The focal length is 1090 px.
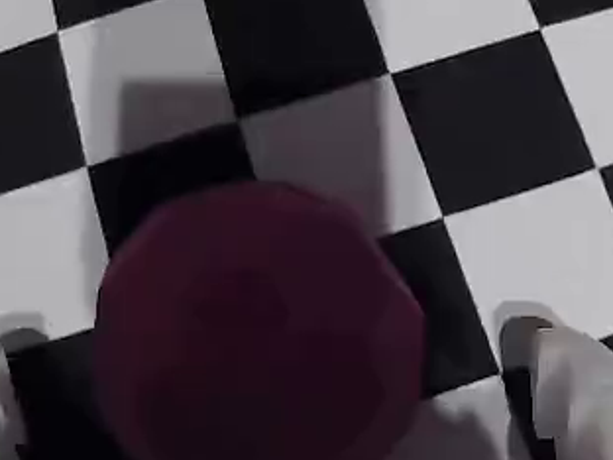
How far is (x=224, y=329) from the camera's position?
0.096m

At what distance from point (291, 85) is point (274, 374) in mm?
51

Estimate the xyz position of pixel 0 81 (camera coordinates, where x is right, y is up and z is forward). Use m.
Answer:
(-0.042, 0.019, 0.139)

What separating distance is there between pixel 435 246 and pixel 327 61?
2.8 cm

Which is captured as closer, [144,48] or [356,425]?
[356,425]

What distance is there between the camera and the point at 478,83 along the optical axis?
135 millimetres

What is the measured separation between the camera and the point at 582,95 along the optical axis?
0.134m

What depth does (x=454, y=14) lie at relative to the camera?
13.8cm

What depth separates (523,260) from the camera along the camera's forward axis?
128 mm

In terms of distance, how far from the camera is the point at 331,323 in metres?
0.098

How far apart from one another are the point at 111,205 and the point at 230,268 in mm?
40

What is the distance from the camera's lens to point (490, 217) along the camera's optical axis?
130mm

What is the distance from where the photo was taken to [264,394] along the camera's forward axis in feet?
0.318

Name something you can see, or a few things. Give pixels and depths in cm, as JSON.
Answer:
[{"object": "pink ball", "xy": [262, 343], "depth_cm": 9.6}]

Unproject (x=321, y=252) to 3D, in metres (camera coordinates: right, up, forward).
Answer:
(0.001, -0.002, 0.101)

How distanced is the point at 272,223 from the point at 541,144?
46 millimetres

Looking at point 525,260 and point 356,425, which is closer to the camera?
point 356,425
